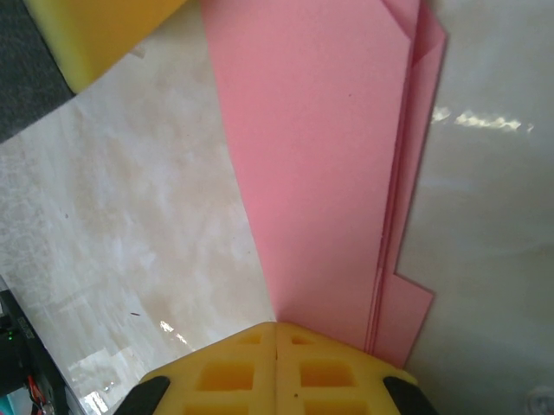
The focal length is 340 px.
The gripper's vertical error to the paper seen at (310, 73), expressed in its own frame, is 6.8 centimeters up.
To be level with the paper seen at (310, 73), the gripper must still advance 0.6 centimeters.
